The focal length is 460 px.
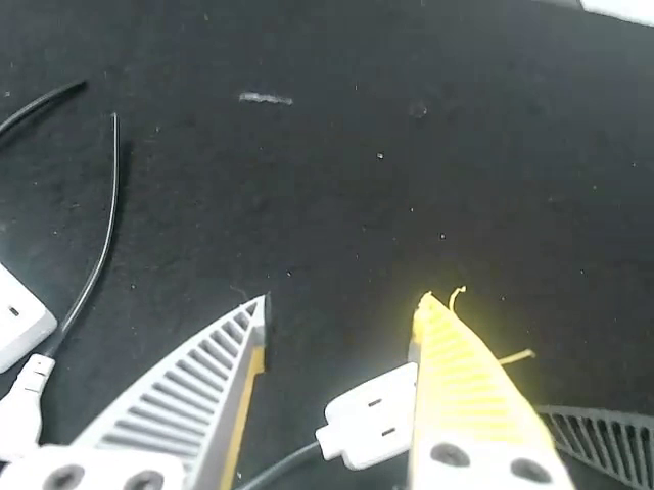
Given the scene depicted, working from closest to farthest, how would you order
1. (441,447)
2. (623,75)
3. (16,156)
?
(441,447) → (16,156) → (623,75)

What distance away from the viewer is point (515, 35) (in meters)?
0.381

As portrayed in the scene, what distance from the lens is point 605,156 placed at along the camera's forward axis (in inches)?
12.57

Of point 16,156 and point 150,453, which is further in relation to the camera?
point 16,156

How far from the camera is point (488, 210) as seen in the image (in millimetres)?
278

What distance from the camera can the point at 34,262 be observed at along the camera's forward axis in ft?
0.695

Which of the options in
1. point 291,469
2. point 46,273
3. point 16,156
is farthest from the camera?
point 16,156

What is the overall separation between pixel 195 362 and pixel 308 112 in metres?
0.224

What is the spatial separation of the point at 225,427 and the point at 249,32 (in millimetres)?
299

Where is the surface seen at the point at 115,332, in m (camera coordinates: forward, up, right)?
(0.203, -0.041, -0.086)

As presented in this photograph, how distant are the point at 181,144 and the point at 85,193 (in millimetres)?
58

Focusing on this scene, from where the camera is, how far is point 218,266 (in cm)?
22.7

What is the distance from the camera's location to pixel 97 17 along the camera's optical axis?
30.5 cm

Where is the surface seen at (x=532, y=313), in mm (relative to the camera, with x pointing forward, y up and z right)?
(244, -39, 114)

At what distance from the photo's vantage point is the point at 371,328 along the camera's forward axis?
22.5 centimetres

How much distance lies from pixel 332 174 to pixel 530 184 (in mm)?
128

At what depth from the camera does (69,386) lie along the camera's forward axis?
0.189 m

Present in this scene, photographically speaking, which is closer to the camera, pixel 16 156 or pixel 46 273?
pixel 46 273

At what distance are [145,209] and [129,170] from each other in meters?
0.027

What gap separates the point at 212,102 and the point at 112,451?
0.242m

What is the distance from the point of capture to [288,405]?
200 millimetres

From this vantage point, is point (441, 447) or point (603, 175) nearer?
point (441, 447)

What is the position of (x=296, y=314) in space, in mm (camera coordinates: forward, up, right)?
(222, -37, -9)
